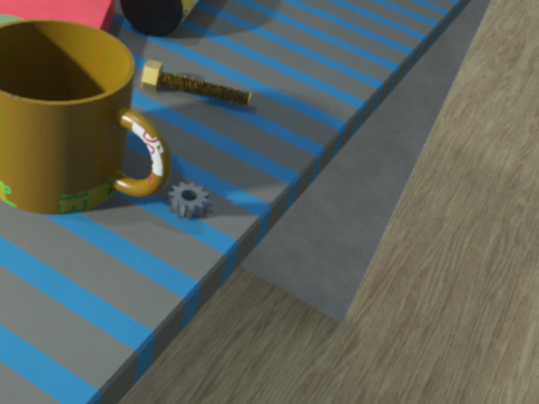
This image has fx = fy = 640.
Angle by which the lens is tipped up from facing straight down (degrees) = 49 deg
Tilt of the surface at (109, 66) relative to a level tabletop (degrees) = 88 deg
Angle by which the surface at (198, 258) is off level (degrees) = 0 deg
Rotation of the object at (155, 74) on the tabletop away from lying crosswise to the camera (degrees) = 7 deg
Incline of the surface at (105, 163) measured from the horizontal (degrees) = 87 deg
